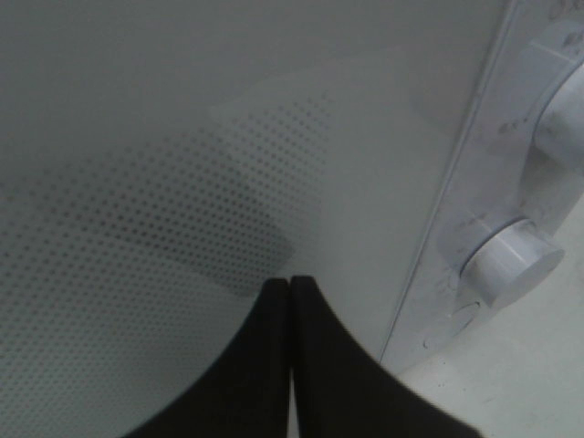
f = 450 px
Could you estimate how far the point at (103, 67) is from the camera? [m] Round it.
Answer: 0.08 meters.
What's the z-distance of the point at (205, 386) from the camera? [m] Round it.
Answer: 0.07 meters.
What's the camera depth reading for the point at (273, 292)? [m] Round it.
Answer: 0.11 meters.
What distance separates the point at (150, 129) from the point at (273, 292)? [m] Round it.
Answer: 0.05 meters.
